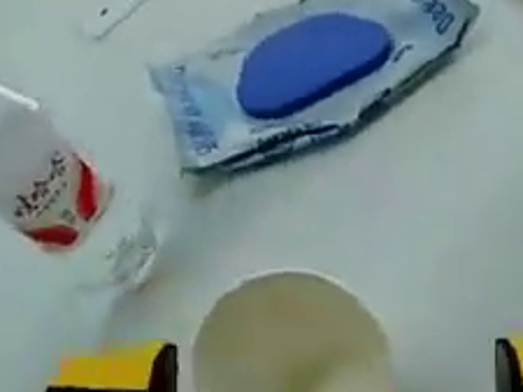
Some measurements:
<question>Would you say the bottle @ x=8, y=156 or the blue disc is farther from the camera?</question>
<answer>The blue disc.</answer>
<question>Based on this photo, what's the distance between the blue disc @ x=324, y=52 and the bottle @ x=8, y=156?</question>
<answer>217 millimeters.</answer>
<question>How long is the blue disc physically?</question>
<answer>110 millimeters.</answer>
